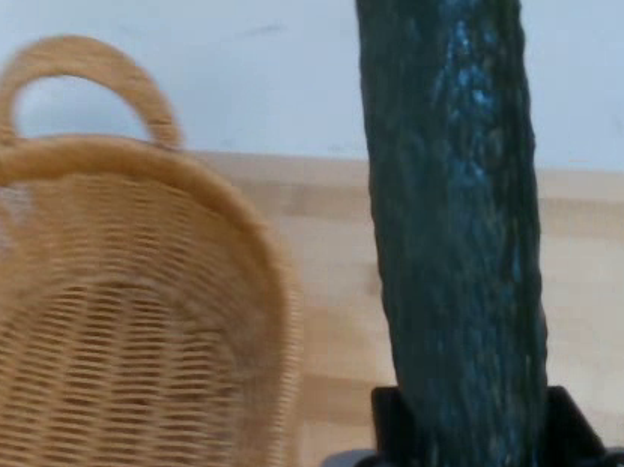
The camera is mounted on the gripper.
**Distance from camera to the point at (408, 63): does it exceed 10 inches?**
nope

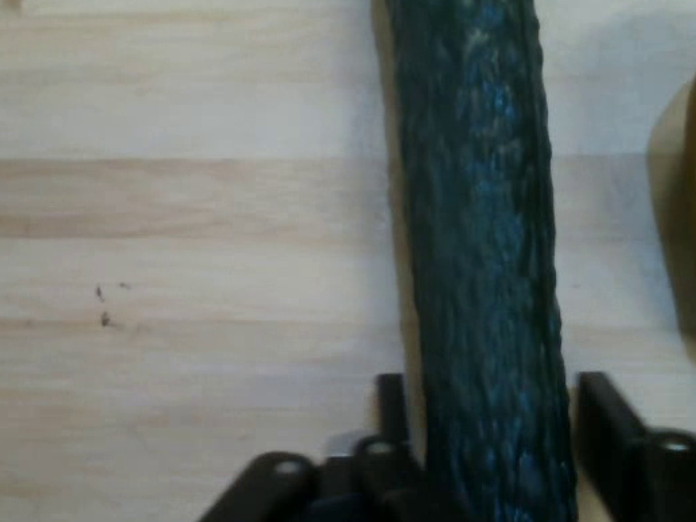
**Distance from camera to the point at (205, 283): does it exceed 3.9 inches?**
yep

